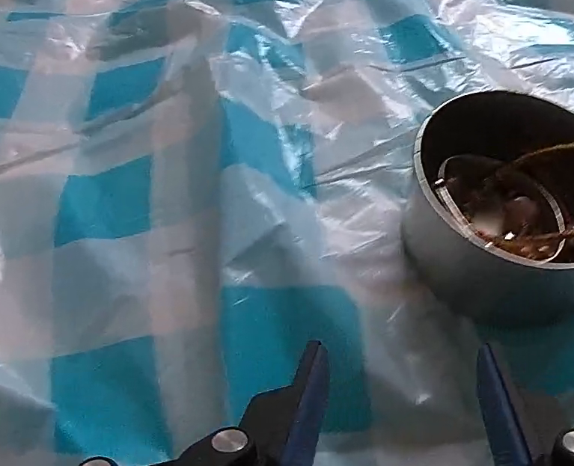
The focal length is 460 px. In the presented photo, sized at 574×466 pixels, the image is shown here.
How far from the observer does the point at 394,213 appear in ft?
0.68

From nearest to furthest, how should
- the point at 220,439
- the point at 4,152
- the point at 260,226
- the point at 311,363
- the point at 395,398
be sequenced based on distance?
the point at 220,439, the point at 311,363, the point at 395,398, the point at 260,226, the point at 4,152

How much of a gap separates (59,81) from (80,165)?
0.10m

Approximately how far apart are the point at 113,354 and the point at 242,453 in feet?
0.41

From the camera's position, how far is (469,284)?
16.2 cm

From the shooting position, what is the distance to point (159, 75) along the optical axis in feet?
0.97

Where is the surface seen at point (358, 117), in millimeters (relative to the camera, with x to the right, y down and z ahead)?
(38, -63, 245)

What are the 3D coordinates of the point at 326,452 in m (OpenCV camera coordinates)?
(0.011, 0.077, 0.149)

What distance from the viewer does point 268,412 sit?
3.62 inches

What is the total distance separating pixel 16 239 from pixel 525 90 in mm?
309

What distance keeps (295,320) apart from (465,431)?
7.5 centimetres

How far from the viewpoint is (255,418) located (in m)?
0.09

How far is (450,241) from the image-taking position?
15.6cm

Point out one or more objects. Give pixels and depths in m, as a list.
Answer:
- round metal tin [498, 274]: 0.148 m
- blue-and-white checked plastic sheet [102, 215]: 0.227 m

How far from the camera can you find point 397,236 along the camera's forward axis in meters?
0.20

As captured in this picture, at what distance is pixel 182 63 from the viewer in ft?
0.97

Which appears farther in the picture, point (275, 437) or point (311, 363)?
point (311, 363)

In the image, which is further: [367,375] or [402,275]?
[402,275]
